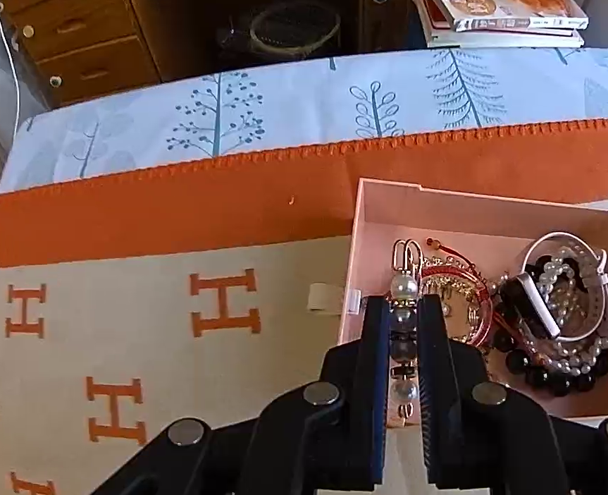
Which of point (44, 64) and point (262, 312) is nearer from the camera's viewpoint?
point (262, 312)

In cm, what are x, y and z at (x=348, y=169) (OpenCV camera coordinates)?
(3.1, -5.6, 30.6)

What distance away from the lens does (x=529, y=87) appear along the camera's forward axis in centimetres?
32.5

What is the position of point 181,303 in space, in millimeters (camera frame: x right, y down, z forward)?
(-82, 38, 280)

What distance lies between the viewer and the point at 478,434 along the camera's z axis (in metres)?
0.07

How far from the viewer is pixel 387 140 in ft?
1.02

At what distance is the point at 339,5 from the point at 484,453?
120.9 centimetres

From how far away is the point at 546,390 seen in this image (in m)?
0.22

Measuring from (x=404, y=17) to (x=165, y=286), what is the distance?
0.80m

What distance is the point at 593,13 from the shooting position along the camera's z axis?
67.2cm

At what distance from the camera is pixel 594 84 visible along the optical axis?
1.046ft

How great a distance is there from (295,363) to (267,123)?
187mm

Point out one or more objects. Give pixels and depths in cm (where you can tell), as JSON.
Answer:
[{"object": "tray", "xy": [397, 202], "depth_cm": 25.5}, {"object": "H-patterned blanket", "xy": [151, 343], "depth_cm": 27.1}, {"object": "beaded pin", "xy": [404, 336], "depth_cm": 11.8}, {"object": "white band", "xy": [559, 315]}]

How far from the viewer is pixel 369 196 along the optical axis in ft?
0.84

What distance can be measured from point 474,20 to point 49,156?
21.84 inches

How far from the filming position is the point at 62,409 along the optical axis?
0.844 ft

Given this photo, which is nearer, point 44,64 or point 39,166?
point 39,166

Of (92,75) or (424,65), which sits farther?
(92,75)
